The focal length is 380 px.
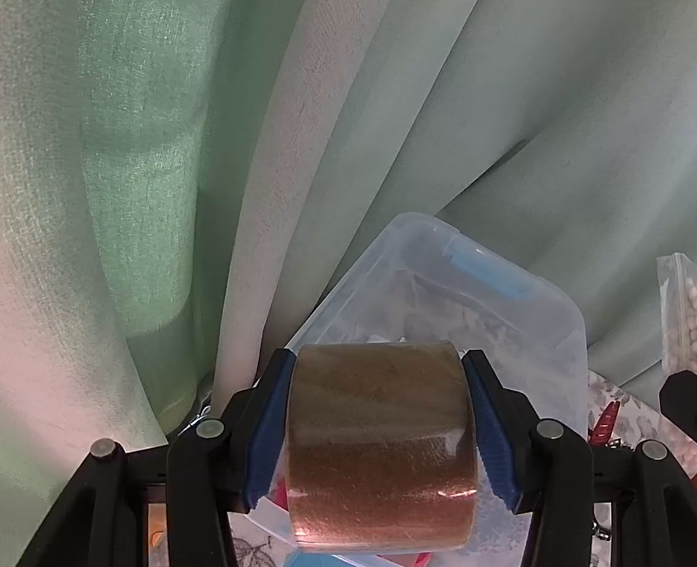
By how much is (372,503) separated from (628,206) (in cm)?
39.1

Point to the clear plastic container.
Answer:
[553,330]

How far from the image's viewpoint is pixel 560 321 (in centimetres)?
32.5

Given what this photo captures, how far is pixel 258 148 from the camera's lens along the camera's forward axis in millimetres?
222

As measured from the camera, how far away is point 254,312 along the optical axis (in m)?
0.31

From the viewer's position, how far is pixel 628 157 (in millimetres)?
279

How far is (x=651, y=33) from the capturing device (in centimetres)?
19.3

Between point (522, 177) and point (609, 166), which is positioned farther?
point (522, 177)

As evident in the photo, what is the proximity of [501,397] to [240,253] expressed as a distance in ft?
0.73

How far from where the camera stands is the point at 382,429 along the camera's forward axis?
10.4 cm

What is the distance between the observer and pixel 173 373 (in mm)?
413

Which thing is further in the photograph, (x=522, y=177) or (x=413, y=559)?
(x=522, y=177)

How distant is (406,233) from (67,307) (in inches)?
11.61

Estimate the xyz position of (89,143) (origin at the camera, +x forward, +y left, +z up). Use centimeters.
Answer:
(17.2, 15.6, 7.9)

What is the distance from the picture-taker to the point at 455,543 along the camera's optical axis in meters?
0.10

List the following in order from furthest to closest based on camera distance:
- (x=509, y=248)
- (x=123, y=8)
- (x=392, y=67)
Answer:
1. (x=509, y=248)
2. (x=392, y=67)
3. (x=123, y=8)

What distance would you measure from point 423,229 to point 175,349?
30.1cm

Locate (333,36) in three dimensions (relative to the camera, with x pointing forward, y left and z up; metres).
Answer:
(0.168, 0.010, 0.131)
